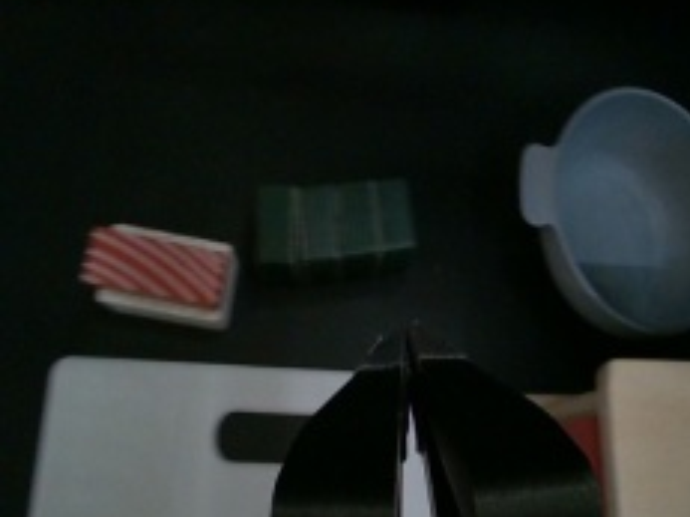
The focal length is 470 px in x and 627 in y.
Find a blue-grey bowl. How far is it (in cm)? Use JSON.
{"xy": [637, 201], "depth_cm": 33.9}
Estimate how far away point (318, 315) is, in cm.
30.7
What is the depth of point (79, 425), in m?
0.280
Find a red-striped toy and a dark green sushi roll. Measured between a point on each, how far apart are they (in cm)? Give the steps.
Red-striped toy: pixel (159, 273), depth ≈ 28.1 cm
Dark green sushi roll: pixel (330, 225), depth ≈ 28.9 cm
Gap across the image ≈ 10.5 cm
Depth gap = 28.9 - 28.1 = 0.8 cm
Straight-line distance = sqrt(gap across the image^2 + depth gap^2) = sqrt(10.5^2 + 0.8^2) = 10.5 cm
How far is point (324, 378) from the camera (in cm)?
29.8
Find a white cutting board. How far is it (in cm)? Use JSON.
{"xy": [168, 494], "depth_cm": 27.6}
